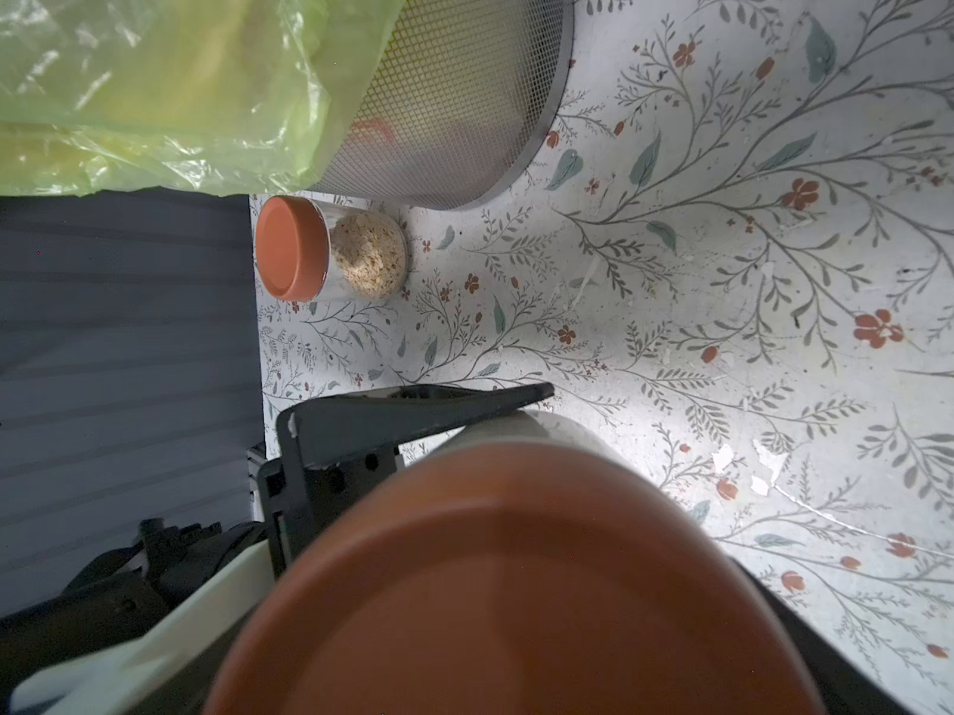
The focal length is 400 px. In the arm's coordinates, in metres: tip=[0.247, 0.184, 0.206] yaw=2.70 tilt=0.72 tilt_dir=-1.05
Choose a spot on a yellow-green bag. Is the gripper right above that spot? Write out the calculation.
Yellow-green bag: pixel (194, 95)
Spot straight below the gripper: (710, 416)
Offset right in the image ≈ -0.113 m
Offset up in the image ≈ 0.124 m
Image right, in the arm's axes = (cos(yaw), sin(yaw)) = (cos(2.70), sin(2.70)) = (-0.904, 0.427)
Image up, in the arm's axes = (-sin(yaw), cos(yaw)) = (-0.427, -0.904)
Move = offset right × image right + offset up × image up = -0.113 × (-0.904, 0.427) + 0.124 × (-0.427, -0.904) = (0.049, -0.160) m
Target = tip + move = (0.247, 0.184) + (0.049, -0.160) = (0.296, 0.024) m
Distance to move = √(0.049² + (-0.160)²) = 0.167 m
Lined up (within 0.02 m)? 0.167 ≥ 0.02, so no
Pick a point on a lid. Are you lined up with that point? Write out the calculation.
Lid: pixel (290, 224)
Spot straight below the gripper: (710, 416)
Offset right in the image ≈ -0.293 m
Offset up in the image ≈ 0.126 m
Image right, in the arm's axes = (cos(yaw), sin(yaw)) = (cos(2.70), sin(2.70)) = (-0.904, 0.427)
Image up, in the arm's axes = (-sin(yaw), cos(yaw)) = (-0.427, -0.904)
Move = offset right × image right + offset up × image up = -0.293 × (-0.904, 0.427) + 0.126 × (-0.427, -0.904) = (0.211, -0.239) m
Target = tip + move = (0.247, 0.184) + (0.211, -0.239) = (0.458, -0.055) m
Distance to move = √(0.211² + (-0.239)²) = 0.319 m
Lined up (within 0.02 m)? 0.319 ≥ 0.02, so no
